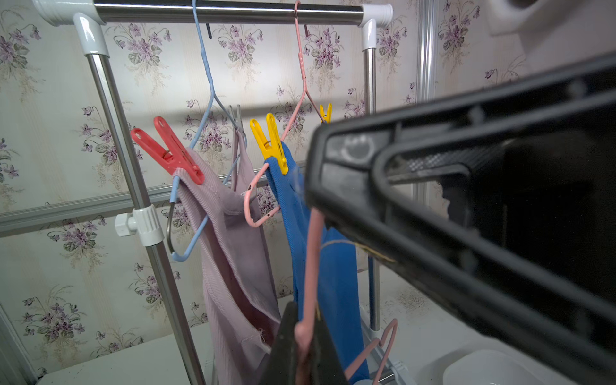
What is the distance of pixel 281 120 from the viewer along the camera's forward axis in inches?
24.50

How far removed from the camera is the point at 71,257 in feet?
1.720

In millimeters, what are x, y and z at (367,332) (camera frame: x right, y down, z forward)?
(150, 316, 511)

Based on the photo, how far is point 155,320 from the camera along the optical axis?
2.009 ft

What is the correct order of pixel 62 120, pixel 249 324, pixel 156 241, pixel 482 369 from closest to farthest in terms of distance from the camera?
1. pixel 249 324
2. pixel 156 241
3. pixel 482 369
4. pixel 62 120

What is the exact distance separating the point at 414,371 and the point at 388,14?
0.629 m

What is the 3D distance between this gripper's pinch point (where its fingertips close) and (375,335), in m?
0.493

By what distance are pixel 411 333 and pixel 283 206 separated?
0.528 meters

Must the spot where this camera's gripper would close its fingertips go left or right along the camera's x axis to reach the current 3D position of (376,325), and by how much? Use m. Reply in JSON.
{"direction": "right", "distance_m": 0.160}

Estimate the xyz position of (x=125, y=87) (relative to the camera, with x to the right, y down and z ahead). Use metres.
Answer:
(-0.406, -0.218, 0.490)

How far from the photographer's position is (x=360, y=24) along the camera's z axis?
333 millimetres

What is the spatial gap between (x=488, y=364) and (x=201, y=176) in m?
0.583

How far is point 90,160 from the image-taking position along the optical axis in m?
0.497

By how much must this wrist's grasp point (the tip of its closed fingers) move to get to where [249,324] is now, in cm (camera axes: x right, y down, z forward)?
(-5.8, 8.1, 13.0)

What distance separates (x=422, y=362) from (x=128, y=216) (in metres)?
0.612

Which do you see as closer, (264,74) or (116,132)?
(116,132)

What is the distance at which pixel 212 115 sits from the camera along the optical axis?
56.1cm

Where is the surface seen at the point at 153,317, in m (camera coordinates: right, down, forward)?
(-0.426, 0.339, 0.610)

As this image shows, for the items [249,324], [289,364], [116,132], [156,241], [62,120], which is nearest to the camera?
[289,364]

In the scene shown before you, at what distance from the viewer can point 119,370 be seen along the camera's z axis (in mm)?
521

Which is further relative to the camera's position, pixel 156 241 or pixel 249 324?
pixel 156 241

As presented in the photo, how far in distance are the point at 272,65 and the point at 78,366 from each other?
87.7cm

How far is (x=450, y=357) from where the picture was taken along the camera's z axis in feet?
1.540

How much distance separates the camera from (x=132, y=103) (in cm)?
50.1

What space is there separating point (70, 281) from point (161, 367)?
0.991 ft

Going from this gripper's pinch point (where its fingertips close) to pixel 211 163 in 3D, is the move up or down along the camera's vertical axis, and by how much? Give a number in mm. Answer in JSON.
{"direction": "up", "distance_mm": 117}

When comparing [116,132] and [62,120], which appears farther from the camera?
[62,120]
